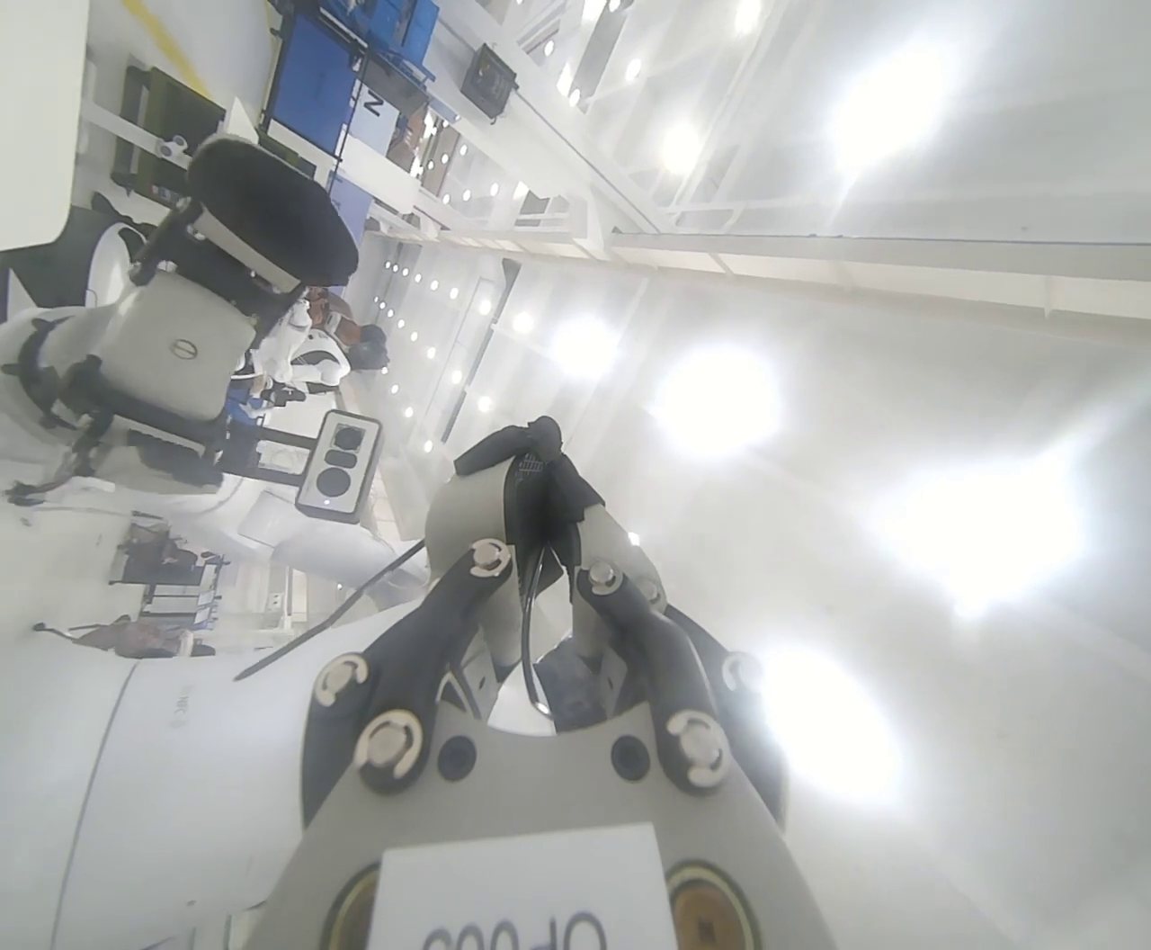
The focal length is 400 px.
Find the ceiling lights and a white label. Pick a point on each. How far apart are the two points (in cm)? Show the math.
Ceiling lights: at (720, 396), depth: about 411.7 cm
White label: at (525, 891), depth: about 4.8 cm
Difference across the image: about 190.8 cm
Depth difference = 411.7 - 4.8 = 406.9 cm
Distance = sqrt(difference across the image^2 + depth difference^2) = sqrt(190.8^2 + 406.9^2) = 449.4 cm
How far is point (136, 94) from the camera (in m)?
2.175
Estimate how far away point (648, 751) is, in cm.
6.1
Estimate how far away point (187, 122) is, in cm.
222.9
